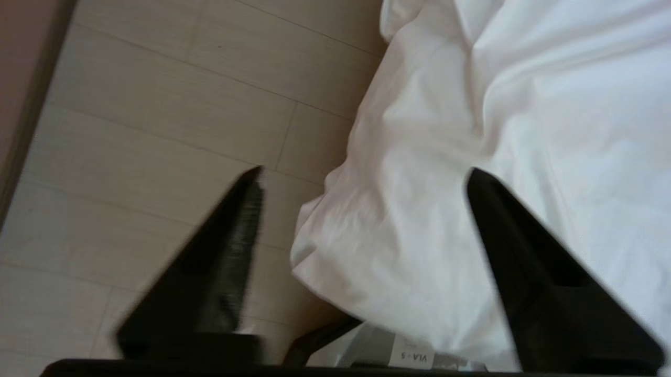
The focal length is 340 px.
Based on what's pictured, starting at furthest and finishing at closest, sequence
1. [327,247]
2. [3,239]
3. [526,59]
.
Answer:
[3,239], [327,247], [526,59]

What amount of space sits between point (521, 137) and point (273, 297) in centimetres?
78.0

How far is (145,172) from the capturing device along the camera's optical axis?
848 millimetres

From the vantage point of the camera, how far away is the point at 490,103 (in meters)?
0.317

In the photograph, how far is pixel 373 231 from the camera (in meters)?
0.377

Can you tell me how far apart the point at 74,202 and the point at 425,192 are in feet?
2.880

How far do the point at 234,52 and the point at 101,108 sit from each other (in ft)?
1.131

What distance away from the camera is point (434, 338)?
447mm

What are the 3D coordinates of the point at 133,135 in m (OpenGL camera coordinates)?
(-0.503, 0.143, -0.830)

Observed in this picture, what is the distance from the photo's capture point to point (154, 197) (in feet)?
2.820

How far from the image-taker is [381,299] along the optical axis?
1.360ft

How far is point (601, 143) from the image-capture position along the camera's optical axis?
362 mm

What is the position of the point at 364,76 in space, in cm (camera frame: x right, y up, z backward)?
(7.2, 32.4, -94.5)

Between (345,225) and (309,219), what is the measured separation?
0.196 ft

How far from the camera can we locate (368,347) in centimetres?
72.6

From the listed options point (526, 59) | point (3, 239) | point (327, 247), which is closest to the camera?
point (526, 59)

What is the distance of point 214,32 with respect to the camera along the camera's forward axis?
2.816 feet

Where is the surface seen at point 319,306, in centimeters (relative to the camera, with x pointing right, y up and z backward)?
(-5.3, -31.5, -94.8)

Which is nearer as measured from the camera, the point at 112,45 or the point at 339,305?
the point at 339,305

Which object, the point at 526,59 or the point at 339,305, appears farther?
the point at 339,305

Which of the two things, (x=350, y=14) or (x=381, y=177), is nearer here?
(x=381, y=177)

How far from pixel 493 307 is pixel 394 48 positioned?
1.014 ft

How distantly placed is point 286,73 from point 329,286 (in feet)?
2.057
